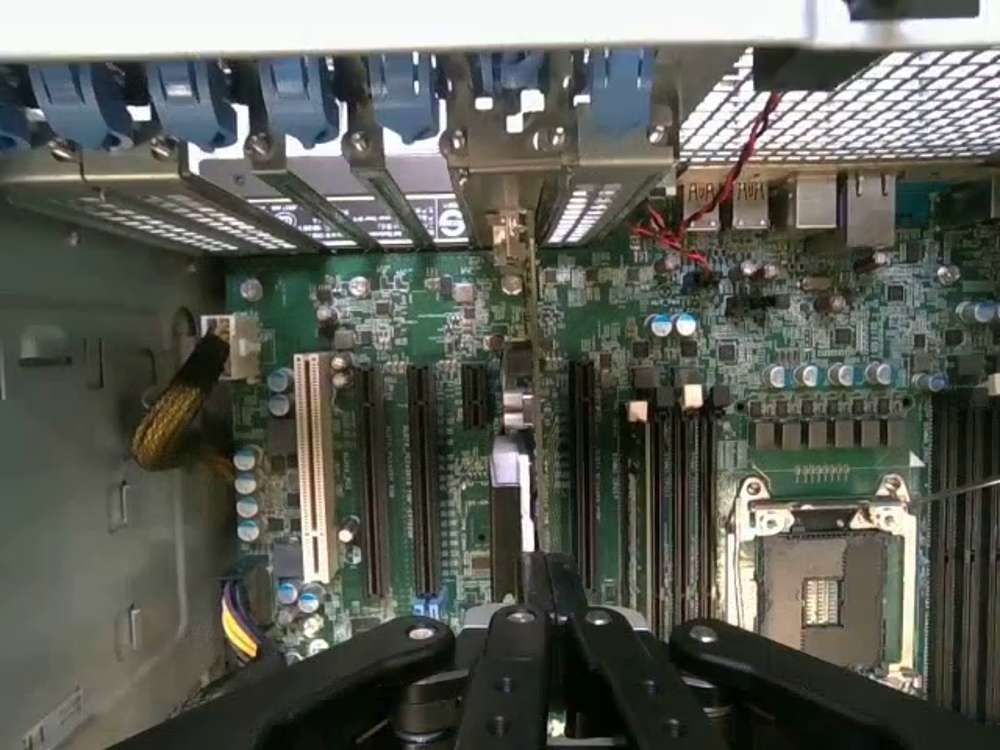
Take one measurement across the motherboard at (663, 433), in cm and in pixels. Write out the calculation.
Actual size ≈ 27.8 cm
Edge pixels: (235, 425), (938, 439)
Size in pixels = √((938 − 235)² + (439 − 425)²) = 703 px
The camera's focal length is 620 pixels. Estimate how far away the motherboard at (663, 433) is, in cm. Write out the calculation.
Distance from the camera = focal length × actual size ÷ size in pixels = 620 × 27.8 ÷ 703 = 24.5 cm
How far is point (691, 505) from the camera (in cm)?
24.1
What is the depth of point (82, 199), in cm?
13.7
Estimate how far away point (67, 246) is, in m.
0.161
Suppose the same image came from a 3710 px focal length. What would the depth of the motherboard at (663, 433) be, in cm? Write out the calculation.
Distance from the camera = focal length × actual size ÷ size in pixels = 3710 × 27.8 ÷ 703 = 146.7 cm
